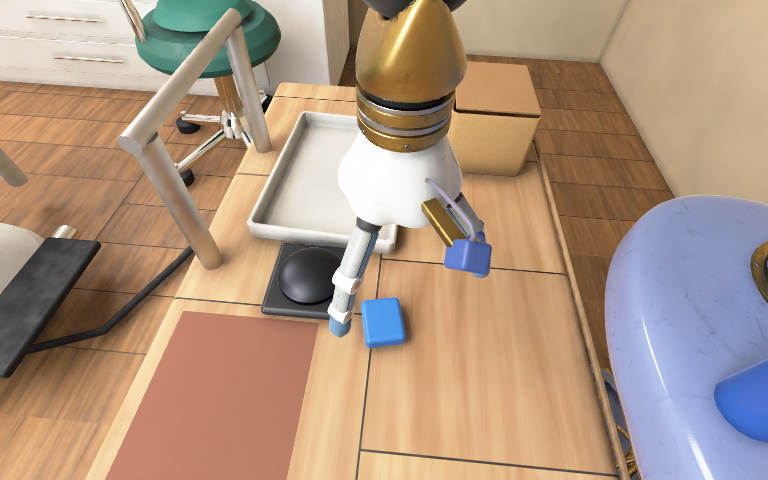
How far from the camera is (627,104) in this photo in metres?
2.26

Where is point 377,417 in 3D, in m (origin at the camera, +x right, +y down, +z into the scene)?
(-0.007, 0.197, 0.420)

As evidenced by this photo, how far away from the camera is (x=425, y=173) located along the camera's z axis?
0.24m

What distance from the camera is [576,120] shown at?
2.19 metres

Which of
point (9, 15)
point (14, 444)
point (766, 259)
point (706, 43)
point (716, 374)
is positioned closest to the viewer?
point (716, 374)

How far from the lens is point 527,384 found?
447mm

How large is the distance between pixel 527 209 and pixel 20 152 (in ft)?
8.02

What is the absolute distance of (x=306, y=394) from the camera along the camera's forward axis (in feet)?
1.42

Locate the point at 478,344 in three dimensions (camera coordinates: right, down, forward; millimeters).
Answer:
(119, 132, 477)

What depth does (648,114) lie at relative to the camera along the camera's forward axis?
2.06 meters

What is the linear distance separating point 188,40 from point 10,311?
102.8 centimetres

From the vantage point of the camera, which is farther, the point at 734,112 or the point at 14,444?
the point at 734,112

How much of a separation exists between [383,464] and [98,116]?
2499 mm

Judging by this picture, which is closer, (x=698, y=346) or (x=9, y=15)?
(x=698, y=346)

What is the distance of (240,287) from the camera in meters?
0.52

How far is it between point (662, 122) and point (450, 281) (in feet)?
6.72

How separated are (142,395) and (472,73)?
66.3 cm

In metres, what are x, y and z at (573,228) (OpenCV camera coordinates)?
(0.836, -0.051, 1.668)

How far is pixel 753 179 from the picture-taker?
4.631 ft

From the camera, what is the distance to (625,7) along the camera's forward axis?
2.36m

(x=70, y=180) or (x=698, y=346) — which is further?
(x=70, y=180)

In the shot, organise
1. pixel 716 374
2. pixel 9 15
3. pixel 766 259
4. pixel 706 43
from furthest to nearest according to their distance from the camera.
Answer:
pixel 9 15 → pixel 706 43 → pixel 766 259 → pixel 716 374

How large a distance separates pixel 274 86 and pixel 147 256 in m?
1.19
